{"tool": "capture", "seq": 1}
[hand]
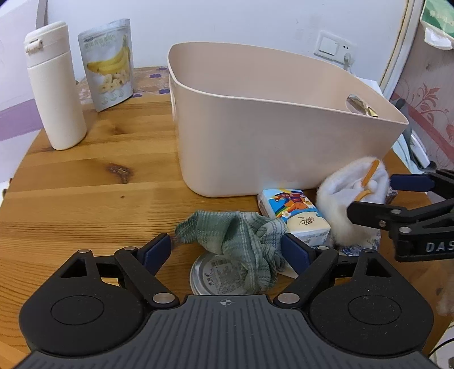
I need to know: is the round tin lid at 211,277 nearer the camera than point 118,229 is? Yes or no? Yes
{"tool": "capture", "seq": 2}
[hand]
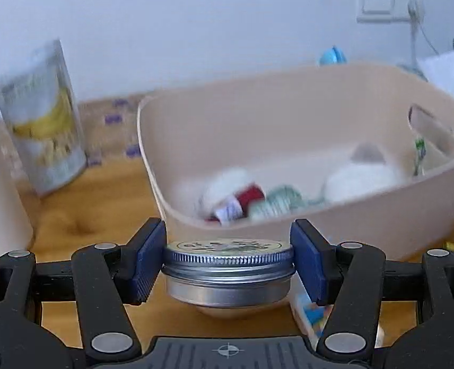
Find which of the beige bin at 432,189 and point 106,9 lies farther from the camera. Point 106,9
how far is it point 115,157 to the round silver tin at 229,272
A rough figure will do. Approximately 40 cm
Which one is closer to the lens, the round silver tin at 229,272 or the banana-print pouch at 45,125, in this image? The round silver tin
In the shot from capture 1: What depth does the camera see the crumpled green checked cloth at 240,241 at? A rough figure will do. Approximately 13 cm
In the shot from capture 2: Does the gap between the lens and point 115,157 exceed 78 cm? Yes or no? No
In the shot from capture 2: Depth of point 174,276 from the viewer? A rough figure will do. Approximately 13 cm
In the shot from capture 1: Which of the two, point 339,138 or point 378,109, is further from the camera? Point 378,109
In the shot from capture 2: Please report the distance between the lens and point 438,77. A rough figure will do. Approximately 46 cm
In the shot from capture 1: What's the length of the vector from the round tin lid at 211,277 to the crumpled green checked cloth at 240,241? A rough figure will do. Approximately 5 cm
